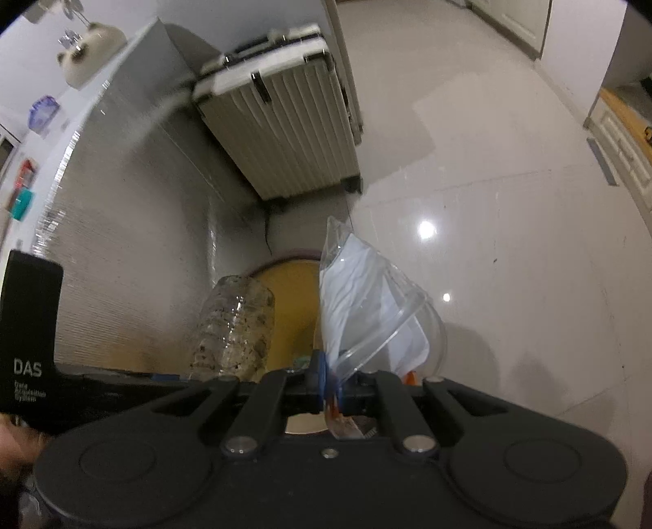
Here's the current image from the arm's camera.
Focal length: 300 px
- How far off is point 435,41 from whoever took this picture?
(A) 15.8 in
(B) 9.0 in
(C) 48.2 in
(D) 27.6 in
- (C) 48.2 in
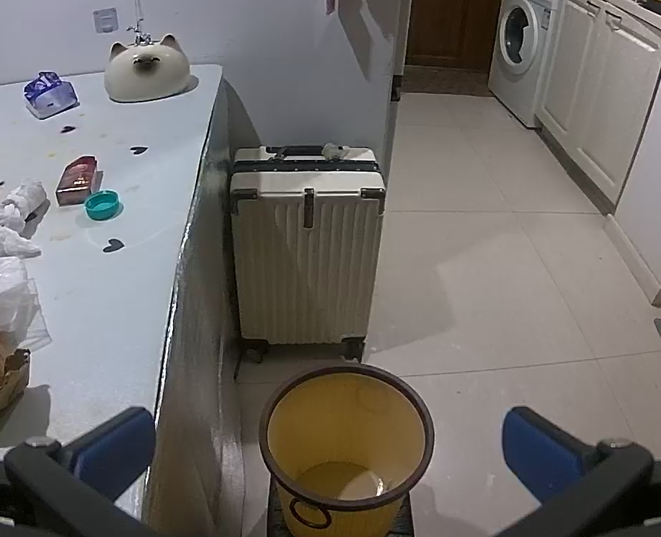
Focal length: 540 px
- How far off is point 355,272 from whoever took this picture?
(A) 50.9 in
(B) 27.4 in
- (A) 50.9 in
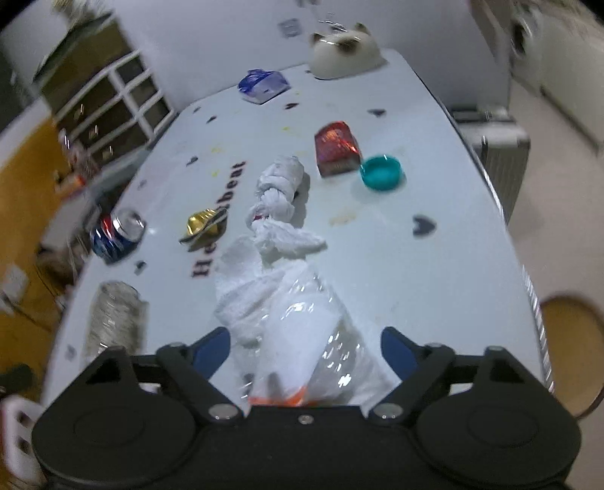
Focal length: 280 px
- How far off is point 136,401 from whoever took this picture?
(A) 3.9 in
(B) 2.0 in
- (B) 2.0 in
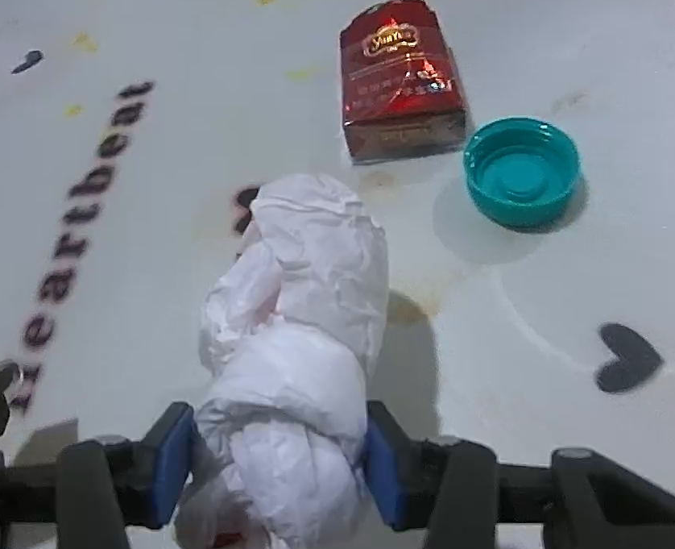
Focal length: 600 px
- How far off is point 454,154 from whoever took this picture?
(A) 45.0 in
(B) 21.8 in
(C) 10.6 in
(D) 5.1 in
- (C) 10.6 in
